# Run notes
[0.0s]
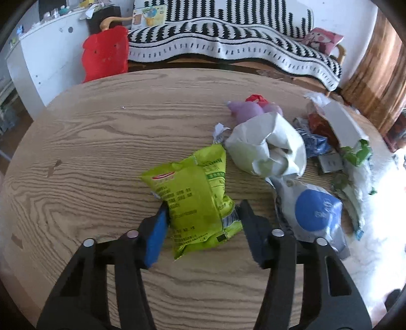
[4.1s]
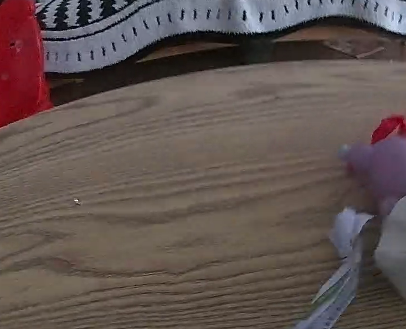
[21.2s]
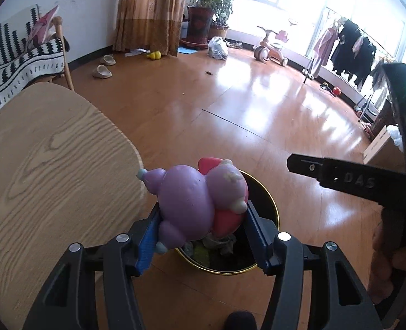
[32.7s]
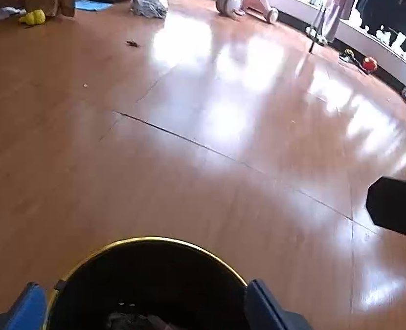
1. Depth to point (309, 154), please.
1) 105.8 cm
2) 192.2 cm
1)
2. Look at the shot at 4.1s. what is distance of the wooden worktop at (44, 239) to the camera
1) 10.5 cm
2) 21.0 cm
2)
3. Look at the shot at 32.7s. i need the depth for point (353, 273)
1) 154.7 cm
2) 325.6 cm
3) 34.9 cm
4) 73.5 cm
4)
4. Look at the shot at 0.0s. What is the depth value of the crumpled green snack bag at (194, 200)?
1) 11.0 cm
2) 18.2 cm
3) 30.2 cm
1)
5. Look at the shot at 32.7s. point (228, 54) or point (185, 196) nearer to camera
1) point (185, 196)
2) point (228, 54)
1)
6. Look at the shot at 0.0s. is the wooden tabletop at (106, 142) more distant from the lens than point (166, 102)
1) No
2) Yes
1)
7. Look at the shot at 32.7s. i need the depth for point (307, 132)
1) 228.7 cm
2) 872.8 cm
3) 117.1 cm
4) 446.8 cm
3)
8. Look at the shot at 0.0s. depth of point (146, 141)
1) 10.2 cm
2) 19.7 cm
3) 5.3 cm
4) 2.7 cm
2)
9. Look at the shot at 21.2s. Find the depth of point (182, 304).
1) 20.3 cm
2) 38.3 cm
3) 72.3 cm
2)
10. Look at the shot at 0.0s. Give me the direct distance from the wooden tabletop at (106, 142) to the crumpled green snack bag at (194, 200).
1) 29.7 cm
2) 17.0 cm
2)
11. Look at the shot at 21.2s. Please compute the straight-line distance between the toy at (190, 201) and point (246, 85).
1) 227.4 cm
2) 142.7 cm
2)
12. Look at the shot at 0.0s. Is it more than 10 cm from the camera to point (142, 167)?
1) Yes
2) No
1)
